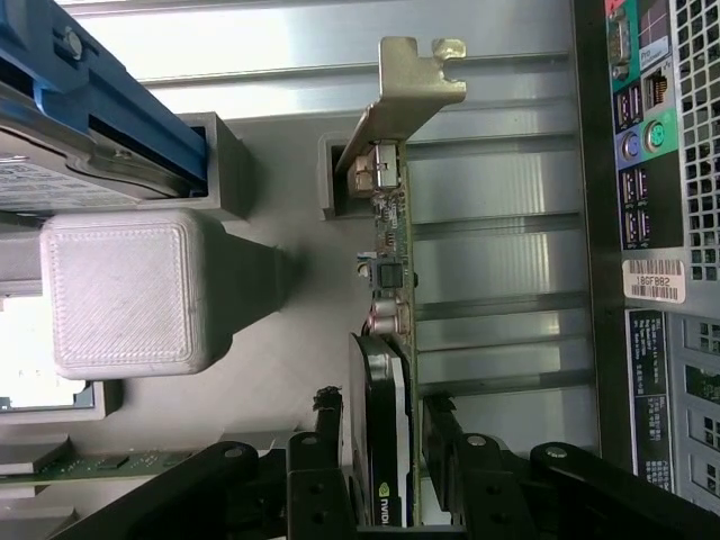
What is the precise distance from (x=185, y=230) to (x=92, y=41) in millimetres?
60

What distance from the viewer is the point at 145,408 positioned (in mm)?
212

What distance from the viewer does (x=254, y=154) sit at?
0.21m

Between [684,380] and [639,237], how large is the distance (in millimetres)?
69

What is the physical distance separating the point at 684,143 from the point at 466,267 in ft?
0.32

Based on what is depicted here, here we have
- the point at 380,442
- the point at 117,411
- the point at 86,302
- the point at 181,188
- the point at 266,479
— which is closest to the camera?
the point at 86,302

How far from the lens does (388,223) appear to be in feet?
0.48

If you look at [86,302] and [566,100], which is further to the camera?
[566,100]

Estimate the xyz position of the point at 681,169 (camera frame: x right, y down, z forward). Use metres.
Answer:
(0.121, -0.040, 0.164)

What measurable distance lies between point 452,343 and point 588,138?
114mm

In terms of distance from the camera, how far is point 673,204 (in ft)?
0.56

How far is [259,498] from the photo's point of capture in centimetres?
9.5

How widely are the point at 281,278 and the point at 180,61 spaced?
11.8 centimetres

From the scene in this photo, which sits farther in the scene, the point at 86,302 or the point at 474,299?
the point at 474,299

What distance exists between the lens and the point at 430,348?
0.22 meters

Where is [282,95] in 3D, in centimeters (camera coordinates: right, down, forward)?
(-3.7, -8.8, 21.6)

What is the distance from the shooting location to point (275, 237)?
0.21m

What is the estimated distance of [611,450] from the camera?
0.679 ft

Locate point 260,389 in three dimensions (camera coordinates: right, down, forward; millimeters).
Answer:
(-48, 55, 214)

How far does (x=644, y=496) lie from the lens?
82 mm

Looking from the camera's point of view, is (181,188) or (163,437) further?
(163,437)

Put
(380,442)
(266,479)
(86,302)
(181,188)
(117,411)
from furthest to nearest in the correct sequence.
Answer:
1. (117,411)
2. (181,188)
3. (380,442)
4. (266,479)
5. (86,302)

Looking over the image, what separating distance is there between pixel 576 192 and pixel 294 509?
200 millimetres
